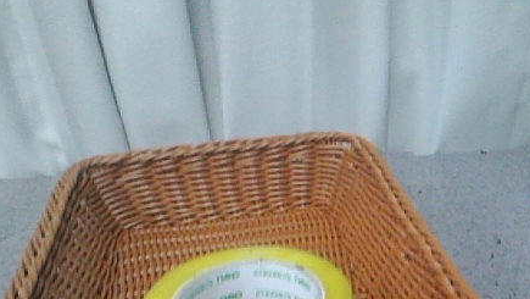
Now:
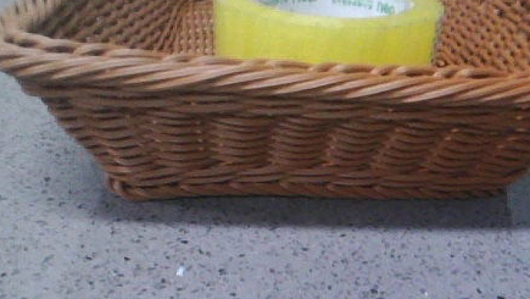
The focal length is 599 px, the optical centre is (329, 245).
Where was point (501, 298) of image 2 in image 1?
out of view
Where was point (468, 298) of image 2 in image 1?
out of view
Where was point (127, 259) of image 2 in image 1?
out of view
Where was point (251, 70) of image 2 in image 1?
out of view
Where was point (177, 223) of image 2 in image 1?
out of view
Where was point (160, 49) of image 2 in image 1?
out of view
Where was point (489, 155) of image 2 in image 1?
out of view
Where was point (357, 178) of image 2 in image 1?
out of view
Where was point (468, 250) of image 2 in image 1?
out of view
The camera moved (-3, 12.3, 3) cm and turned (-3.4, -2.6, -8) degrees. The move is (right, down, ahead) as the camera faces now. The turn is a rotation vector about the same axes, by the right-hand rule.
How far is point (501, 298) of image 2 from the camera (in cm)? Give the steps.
Same point in image 1: out of view, so can't triangulate
Estimated depth ≈ 21.4 cm
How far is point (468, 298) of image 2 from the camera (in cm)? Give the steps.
Same point in image 1: out of view, so can't triangulate
Estimated depth ≈ 21.2 cm
